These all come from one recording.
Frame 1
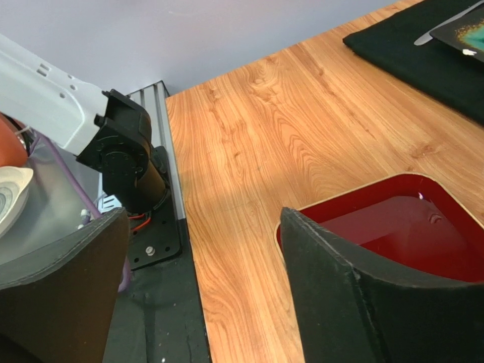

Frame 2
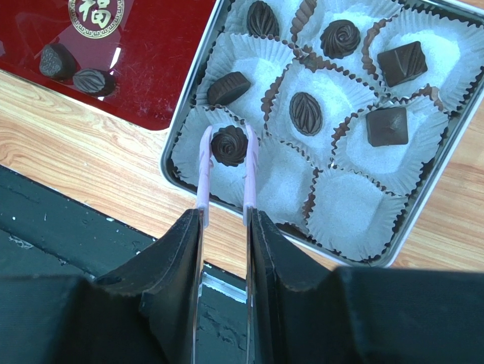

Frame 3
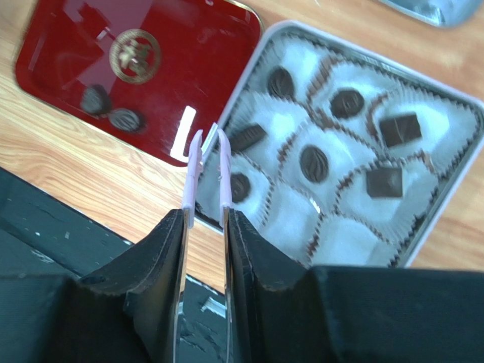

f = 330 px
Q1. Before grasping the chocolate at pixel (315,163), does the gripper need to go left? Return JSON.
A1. {"result": false}

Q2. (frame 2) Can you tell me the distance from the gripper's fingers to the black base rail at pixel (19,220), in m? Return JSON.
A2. {"result_m": 0.281}

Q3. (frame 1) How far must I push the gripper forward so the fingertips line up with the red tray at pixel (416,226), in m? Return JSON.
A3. {"result_m": 0.080}

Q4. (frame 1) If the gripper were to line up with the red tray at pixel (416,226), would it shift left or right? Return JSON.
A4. {"result": "right"}

